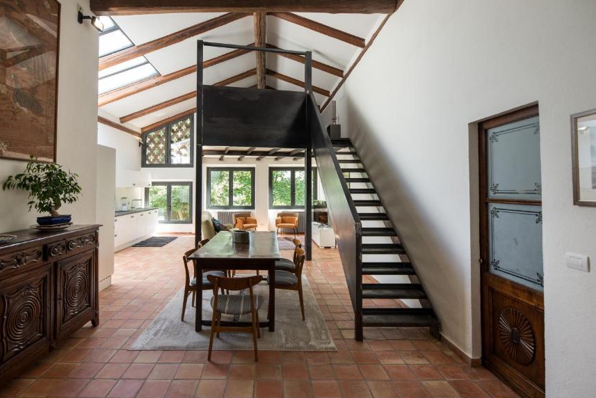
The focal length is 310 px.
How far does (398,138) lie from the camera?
4195 millimetres

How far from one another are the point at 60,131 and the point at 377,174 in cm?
421

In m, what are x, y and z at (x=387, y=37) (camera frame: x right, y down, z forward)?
(1.27, -2.31, 4.58)

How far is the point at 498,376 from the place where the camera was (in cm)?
248

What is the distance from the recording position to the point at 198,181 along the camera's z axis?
5.35 meters

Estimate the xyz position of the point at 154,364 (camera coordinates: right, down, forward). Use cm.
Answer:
(-120, 138, 247)

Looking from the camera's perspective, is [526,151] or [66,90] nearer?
[526,151]

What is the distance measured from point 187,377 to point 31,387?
111 cm

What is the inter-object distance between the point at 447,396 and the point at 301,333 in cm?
137

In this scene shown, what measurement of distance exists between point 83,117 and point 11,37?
4.02 feet

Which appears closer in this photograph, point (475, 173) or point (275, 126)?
point (475, 173)

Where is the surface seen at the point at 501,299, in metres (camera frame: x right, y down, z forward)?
(1.58, 0.79, 2.48)

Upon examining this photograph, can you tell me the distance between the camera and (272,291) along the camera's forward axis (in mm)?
3068

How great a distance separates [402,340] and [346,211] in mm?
1388

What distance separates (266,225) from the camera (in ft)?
38.1

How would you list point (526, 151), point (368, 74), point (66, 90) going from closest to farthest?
point (526, 151)
point (66, 90)
point (368, 74)

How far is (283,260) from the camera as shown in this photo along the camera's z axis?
399 centimetres

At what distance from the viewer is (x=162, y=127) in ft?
35.5

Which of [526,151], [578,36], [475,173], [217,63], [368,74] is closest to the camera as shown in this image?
[578,36]

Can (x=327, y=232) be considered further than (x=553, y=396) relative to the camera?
Yes

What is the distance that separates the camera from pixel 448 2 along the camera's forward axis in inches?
119

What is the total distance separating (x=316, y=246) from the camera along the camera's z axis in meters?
8.42

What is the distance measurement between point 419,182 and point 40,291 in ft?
12.2
